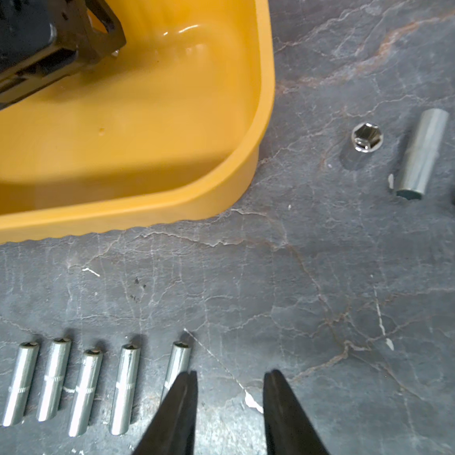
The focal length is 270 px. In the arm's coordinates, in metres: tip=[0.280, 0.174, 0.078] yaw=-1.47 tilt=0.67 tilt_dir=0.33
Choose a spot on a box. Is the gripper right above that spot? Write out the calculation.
Box: pixel (135, 124)
Spot straight below the gripper: (251, 344)
Gap right in the picture ~ -0.083 m
Gap up in the picture ~ 0.142 m
Picture right, in the arm's axes = (cos(yaw), sin(yaw)) = (cos(-1.47), sin(-1.47)) = (0.101, -0.995)
Picture up, in the arm's axes = (-sin(yaw), cos(yaw)) = (0.995, 0.101)
Move = gap right * picture right + gap up * picture up = -0.083 * (0.101, -0.995) + 0.142 * (0.995, 0.101) = (0.133, 0.097) m
Goal = tip + move = (0.280, 0.174) + (0.133, 0.097) = (0.413, 0.271) m
Length of the move = sqrt(0.133**2 + 0.097**2) = 0.165 m
Lined up (within 0.02 m)? 0.165 >= 0.02, so no
